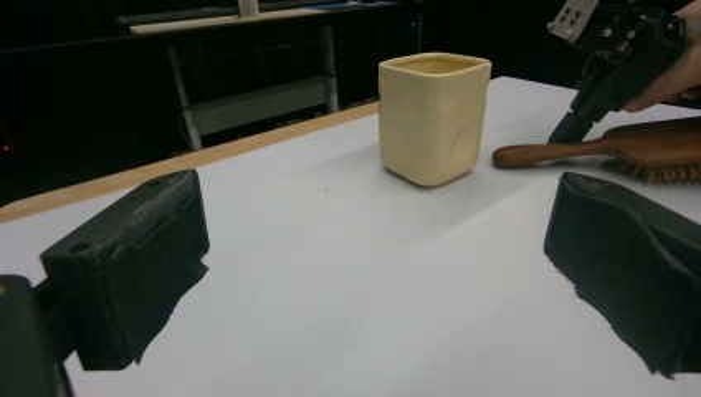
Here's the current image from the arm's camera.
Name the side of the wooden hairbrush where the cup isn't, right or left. right
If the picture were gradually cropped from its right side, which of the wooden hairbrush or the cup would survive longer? the cup
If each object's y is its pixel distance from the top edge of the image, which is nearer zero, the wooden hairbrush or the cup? the cup
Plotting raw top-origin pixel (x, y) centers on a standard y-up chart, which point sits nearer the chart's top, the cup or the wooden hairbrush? the wooden hairbrush
